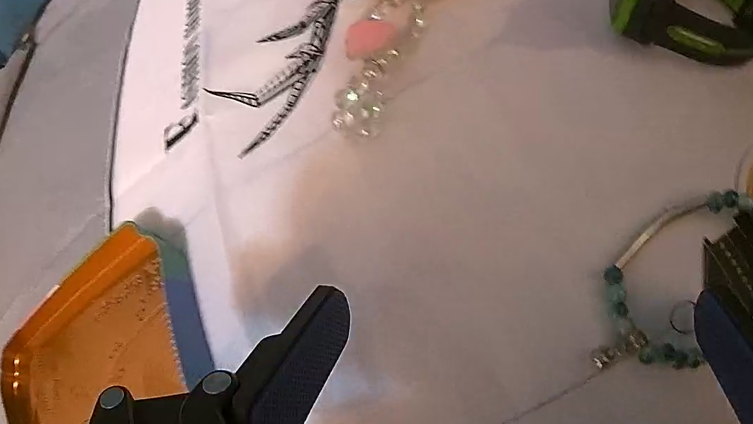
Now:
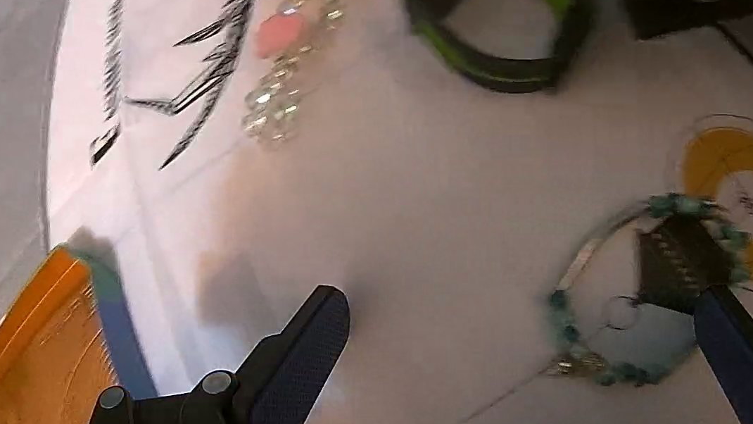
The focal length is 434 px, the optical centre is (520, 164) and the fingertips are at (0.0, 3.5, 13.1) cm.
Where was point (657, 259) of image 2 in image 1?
[722, 268]
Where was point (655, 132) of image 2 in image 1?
[723, 145]
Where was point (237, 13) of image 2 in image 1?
[321, 16]
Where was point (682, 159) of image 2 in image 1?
[748, 172]
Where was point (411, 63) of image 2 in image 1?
[498, 72]
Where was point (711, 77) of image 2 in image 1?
out of view
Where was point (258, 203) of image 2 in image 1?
[338, 194]
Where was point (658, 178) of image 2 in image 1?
[722, 183]
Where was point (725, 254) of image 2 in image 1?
out of view
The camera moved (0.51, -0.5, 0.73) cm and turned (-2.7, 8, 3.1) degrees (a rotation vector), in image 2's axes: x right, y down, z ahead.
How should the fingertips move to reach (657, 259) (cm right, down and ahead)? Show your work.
In image 1: (722, 268)
Lens distortion: too large to triangulate
Depth by eye ≈ 12.1 cm
Right of the camera ≈ 4.0 cm
Down from the camera ≈ 2.8 cm
Offset = (right, down, depth) − fingertips = (4.0, 2.8, 12.1) − (0.0, 3.5, 13.1) = (4.0, -0.7, -1.0) cm
Would closing now pinch that exact spot? maybe
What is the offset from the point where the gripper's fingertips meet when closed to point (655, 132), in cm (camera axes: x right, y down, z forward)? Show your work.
In image 1: (723, 145)
Lens distortion: too large to triangulate
Depth by eye ≈ 13.6 cm
Right of the camera ≈ 4.4 cm
Down from the camera ≈ -1.0 cm
Offset = (right, down, depth) − fingertips = (4.4, -1.0, 13.6) − (0.0, 3.5, 13.1) = (4.4, -4.5, 0.5) cm
Would closing now pinch that exact spot? no
